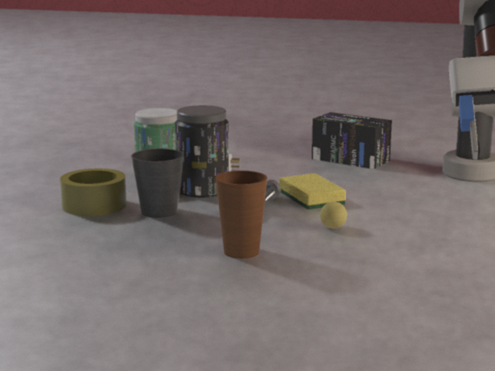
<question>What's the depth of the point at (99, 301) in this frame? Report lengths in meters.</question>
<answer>1.05</answer>
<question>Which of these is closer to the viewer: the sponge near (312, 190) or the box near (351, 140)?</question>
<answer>sponge</answer>
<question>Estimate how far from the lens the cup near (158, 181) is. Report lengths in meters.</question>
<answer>1.32</answer>
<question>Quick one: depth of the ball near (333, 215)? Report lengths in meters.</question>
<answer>1.27</answer>
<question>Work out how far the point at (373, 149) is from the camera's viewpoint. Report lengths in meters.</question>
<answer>1.59</answer>
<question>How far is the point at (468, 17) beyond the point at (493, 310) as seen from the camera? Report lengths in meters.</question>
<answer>0.18</answer>
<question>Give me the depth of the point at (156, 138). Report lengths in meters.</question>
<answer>1.59</answer>
